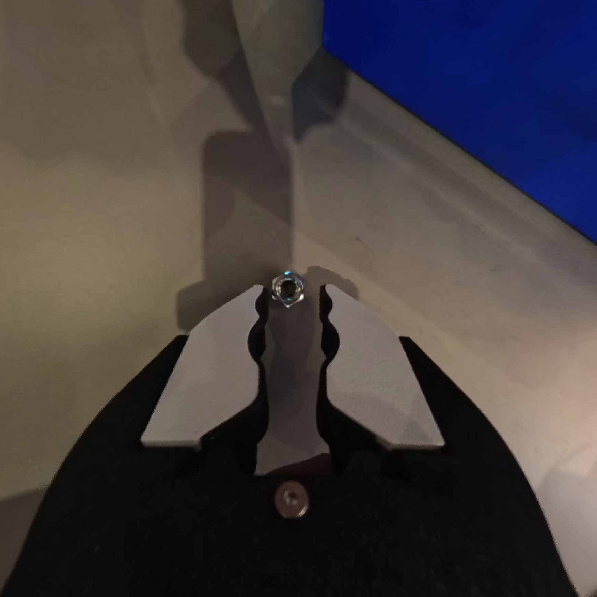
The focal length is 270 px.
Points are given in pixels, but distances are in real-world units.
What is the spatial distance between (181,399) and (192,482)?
0.080 feet

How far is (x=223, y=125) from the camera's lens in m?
0.157

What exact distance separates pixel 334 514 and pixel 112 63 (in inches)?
8.90

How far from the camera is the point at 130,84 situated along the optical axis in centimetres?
15.5

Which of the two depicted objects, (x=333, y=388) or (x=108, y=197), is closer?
(x=333, y=388)

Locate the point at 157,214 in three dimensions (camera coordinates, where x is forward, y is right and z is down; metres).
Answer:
(0.152, -0.078, -0.045)

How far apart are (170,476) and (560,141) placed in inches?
7.32

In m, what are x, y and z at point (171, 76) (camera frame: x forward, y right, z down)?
(0.156, -0.071, -0.122)

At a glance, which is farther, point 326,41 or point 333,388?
point 326,41

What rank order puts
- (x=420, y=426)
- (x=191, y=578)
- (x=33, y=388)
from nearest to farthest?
(x=191, y=578), (x=420, y=426), (x=33, y=388)

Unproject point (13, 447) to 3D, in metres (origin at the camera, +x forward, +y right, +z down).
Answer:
(0.141, -0.151, 0.080)

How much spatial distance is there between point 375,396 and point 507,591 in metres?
0.039

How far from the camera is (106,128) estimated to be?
0.153 meters

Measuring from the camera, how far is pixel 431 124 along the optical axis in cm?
15.8

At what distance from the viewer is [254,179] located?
0.513ft

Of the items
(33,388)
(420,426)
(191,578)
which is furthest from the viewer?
(33,388)

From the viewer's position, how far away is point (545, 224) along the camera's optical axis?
163 mm

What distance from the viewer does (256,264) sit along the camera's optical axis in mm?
154

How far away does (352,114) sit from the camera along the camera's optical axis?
0.528 feet

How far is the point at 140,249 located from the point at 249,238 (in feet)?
0.195

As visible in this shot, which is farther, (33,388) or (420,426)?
(33,388)

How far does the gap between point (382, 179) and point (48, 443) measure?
0.233 metres

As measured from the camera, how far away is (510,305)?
0.160 meters
